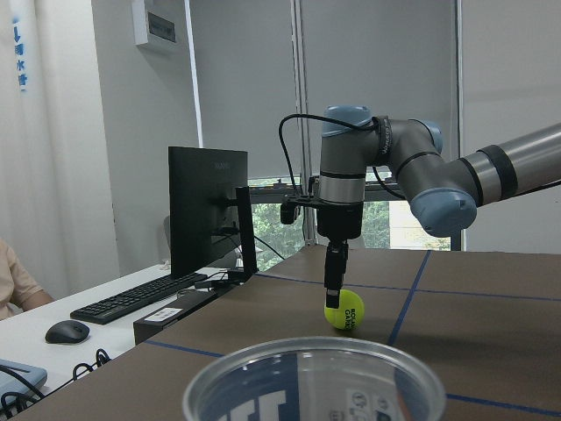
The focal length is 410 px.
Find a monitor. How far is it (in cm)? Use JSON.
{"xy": [205, 175], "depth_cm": 109.2}
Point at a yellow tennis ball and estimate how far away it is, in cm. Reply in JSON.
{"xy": [345, 317], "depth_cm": 68.7}
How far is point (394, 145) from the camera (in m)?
0.602
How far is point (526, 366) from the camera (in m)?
0.554
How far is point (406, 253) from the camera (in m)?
1.228
